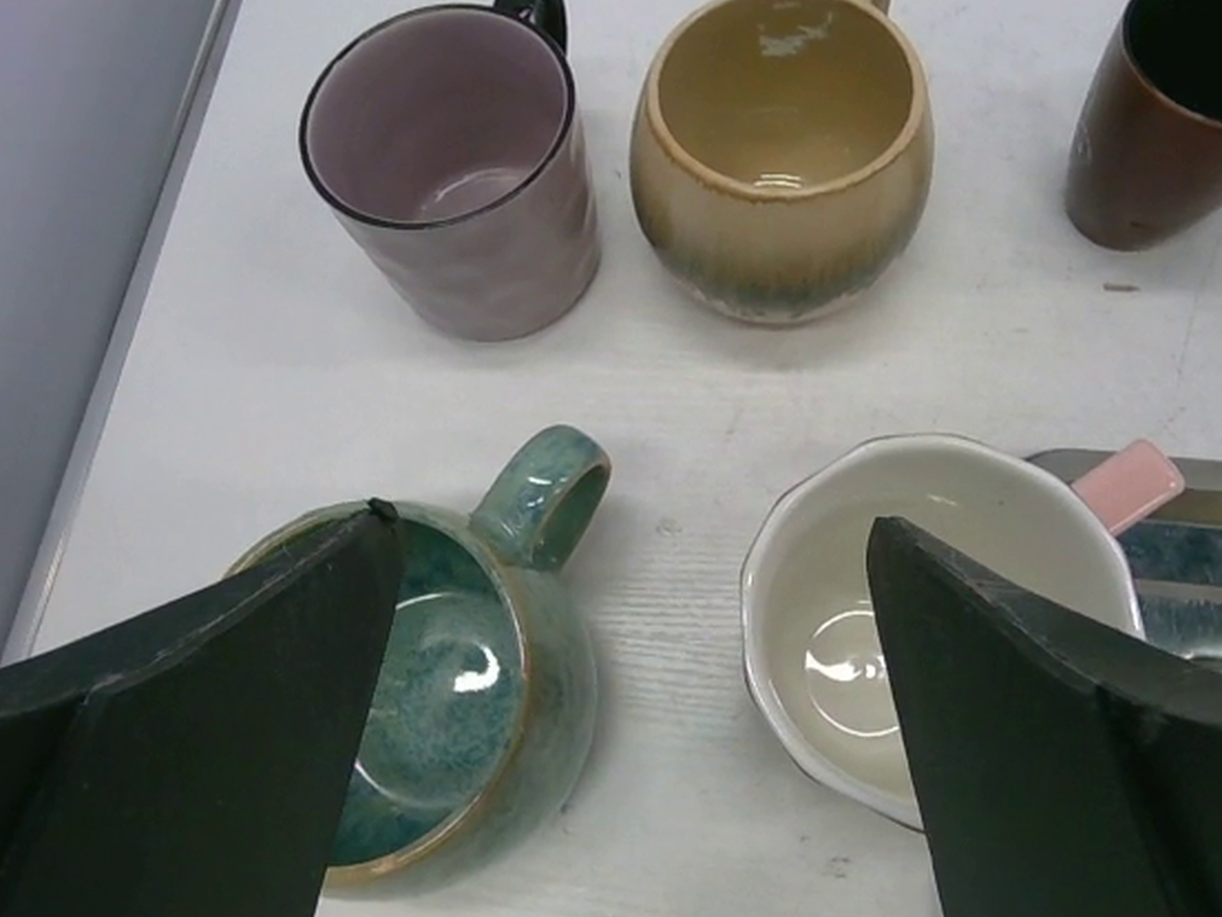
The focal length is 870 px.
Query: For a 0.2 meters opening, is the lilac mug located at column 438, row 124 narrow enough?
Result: Yes
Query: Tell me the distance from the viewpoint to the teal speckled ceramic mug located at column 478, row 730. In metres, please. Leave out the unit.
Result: 0.280
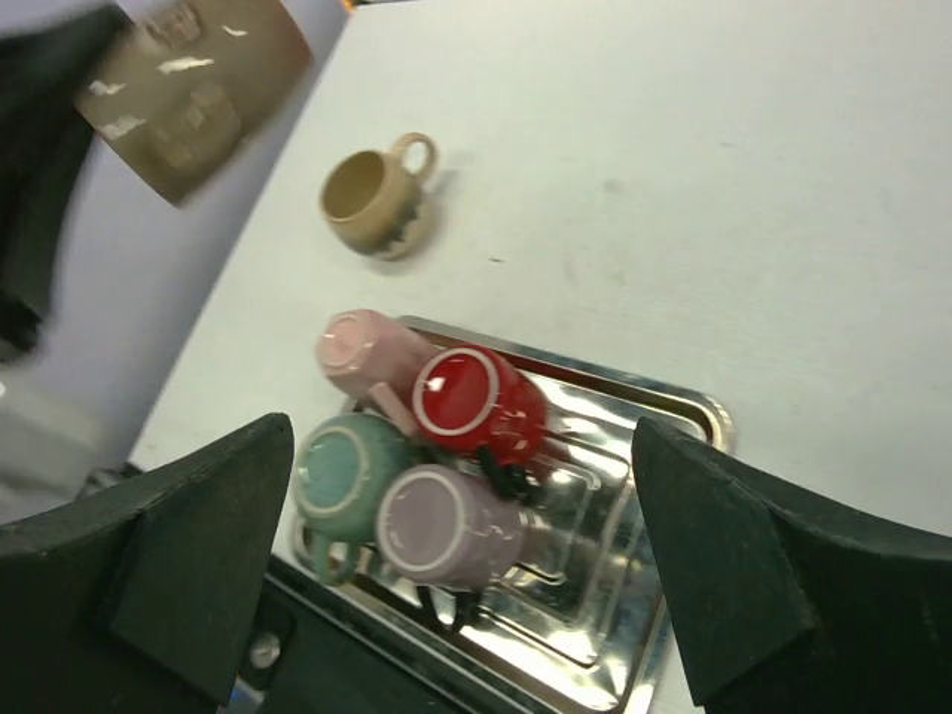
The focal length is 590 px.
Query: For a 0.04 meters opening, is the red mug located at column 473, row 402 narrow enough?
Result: No
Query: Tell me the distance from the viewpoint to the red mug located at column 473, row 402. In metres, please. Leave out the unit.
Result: 0.432
